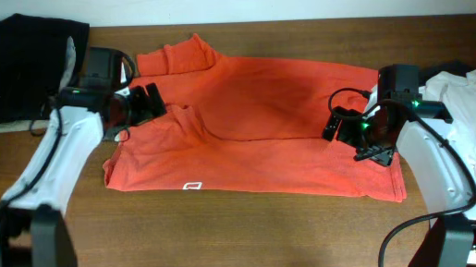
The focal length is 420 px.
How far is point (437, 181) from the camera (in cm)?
50.4
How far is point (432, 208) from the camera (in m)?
0.507
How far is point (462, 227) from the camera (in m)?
0.439
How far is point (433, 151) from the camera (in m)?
0.537
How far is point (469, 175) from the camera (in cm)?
50.6
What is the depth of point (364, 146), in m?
0.767
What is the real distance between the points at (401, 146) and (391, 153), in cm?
22.5
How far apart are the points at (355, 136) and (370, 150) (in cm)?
3.9
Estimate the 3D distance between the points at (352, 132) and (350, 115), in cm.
3.3
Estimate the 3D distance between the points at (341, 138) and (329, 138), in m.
0.029
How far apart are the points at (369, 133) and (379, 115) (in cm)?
8.7
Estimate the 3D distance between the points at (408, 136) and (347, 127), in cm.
20.1
